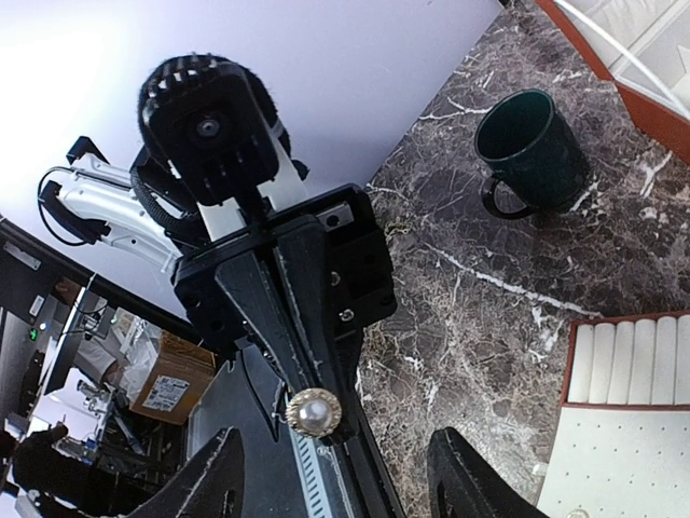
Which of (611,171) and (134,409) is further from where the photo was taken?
(134,409)

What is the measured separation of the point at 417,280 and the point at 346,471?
0.770 feet

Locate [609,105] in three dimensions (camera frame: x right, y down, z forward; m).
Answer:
(0.291, -0.164, 0.293)

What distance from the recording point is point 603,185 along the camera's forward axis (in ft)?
0.89

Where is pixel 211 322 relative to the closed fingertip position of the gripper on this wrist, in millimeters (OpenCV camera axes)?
(-57, -23, 70)

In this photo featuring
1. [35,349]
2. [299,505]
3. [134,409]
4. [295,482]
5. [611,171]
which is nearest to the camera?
[611,171]

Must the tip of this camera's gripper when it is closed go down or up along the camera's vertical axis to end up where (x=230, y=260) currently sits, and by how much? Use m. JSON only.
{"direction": "up", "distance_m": 0.052}

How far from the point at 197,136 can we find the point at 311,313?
0.07 m

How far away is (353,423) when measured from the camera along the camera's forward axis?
10.8 cm

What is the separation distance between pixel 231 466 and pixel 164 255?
0.42 meters

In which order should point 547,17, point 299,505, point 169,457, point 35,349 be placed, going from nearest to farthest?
point 299,505, point 547,17, point 169,457, point 35,349

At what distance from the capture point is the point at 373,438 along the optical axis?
357mm

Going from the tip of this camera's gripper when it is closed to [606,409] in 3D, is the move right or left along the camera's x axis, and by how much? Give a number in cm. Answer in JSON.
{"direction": "right", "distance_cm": 17.0}

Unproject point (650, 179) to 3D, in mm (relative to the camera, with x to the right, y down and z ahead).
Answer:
(268, -68, 229)

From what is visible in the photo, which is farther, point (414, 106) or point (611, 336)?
point (414, 106)

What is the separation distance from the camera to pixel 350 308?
0.17m

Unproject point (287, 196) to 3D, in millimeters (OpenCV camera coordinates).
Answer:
(-23, -30, 173)

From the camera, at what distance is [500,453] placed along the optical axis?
0.787ft

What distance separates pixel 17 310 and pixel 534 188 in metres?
1.04

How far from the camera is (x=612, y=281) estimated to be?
0.757 feet

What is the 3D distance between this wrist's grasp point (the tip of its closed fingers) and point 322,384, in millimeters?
21

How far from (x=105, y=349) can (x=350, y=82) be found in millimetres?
890

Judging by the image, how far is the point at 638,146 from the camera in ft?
0.82

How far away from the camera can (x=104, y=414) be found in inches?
114.54

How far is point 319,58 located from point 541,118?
1.481ft

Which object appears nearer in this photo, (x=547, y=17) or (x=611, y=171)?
(x=611, y=171)

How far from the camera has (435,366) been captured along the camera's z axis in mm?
343
